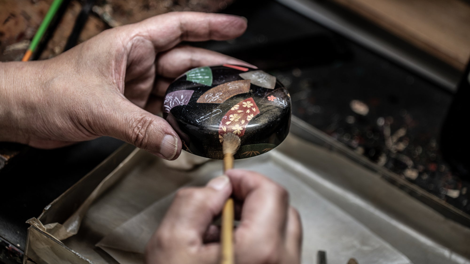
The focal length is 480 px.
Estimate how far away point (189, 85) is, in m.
0.292
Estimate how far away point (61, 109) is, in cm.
29.4
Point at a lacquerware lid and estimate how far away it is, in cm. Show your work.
Position in the image: (228, 110)
Edges: (163, 106), (290, 114)
Size in the image = √((290 - 163)² + (114 - 106)²) = 127 px
Physical size ≈ 7.4 cm
Depth = focal length × physical size / size in the image = 480 × 7.4 / 127 = 28.0 cm
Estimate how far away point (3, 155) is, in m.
0.317
